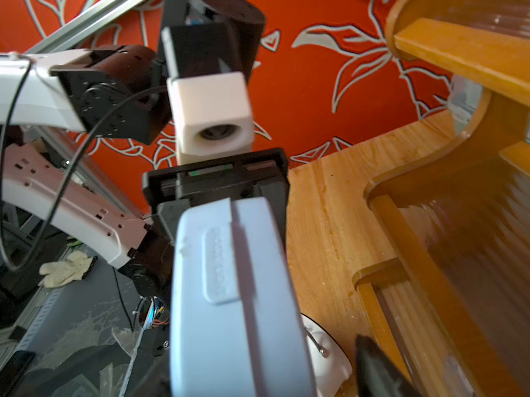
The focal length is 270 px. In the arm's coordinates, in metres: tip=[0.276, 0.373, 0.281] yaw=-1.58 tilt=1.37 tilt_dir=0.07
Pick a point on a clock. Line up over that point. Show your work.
Clock: pixel (241, 320)
Spot straight below the gripper: (274, 353)
Gap right in the image ≈ -0.002 m
Gap up in the image ≈ 0.000 m
Image right, in the arm's axes = (cos(yaw), sin(yaw)) = (cos(-1.58), sin(-1.58)) = (-0.009, -1.000)
Image up, in the arm's axes = (-sin(yaw), cos(yaw)) = (1.000, -0.009)
Move = gap right * image right + gap up * image up = -0.002 * (-0.009, -1.000) + 0.000 * (1.000, -0.009) = (0.000, 0.002) m
New position = tip + move = (0.276, 0.373) + (0.000, 0.002) = (0.276, 0.375) m
Length of the move = sqrt(0.000^2 + 0.002^2) = 0.002 m
Lined up to begin with (within 0.02 m)? 0.002 < 0.02, so yes
